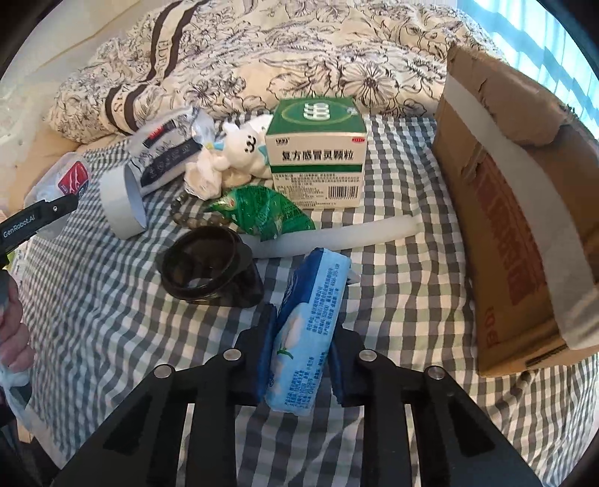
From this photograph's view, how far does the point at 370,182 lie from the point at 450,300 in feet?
0.450

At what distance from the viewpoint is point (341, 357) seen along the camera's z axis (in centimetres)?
8.1

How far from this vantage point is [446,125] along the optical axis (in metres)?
0.180

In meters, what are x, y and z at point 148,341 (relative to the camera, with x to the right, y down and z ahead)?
(-0.124, 0.074, 0.151)

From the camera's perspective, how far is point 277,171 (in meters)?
0.176

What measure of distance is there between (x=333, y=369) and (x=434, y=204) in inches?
7.21

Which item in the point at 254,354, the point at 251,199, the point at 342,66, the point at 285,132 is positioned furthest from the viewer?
the point at 342,66

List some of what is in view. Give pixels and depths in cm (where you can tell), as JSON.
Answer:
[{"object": "blue tissue pack", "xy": [309, 330], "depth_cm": 9.0}, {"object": "cardboard box", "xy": [524, 232]}, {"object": "white foam stick", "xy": [337, 236], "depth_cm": 18.6}, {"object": "black jar", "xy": [210, 266], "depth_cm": 17.8}]

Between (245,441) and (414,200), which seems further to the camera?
(414,200)

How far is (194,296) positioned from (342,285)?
0.086 metres

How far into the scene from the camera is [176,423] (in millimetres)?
50

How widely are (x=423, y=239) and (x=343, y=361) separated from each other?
0.141 metres

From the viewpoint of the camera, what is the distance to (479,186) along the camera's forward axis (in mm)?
136

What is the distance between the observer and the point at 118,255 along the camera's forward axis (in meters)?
0.203

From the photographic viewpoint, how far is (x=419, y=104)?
0.851 feet

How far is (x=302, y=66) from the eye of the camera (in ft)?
0.879

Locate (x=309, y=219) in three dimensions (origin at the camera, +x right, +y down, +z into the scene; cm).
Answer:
(0.9, -2.8, 19.9)

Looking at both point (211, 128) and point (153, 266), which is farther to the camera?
point (211, 128)
